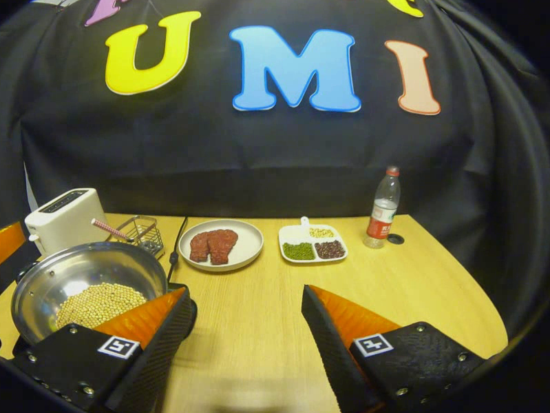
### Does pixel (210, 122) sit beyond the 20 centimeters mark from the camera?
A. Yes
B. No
A. Yes

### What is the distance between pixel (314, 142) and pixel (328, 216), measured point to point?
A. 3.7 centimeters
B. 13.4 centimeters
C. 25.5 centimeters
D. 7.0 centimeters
C. 25.5 centimeters

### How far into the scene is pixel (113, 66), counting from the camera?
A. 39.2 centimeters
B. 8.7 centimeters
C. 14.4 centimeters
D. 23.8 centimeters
A. 39.2 centimeters

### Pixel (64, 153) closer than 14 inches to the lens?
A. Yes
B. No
B. No

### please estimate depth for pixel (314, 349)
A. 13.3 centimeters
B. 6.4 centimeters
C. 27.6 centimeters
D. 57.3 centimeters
C. 27.6 centimeters

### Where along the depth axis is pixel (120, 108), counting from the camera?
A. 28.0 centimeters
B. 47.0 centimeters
B. 47.0 centimeters

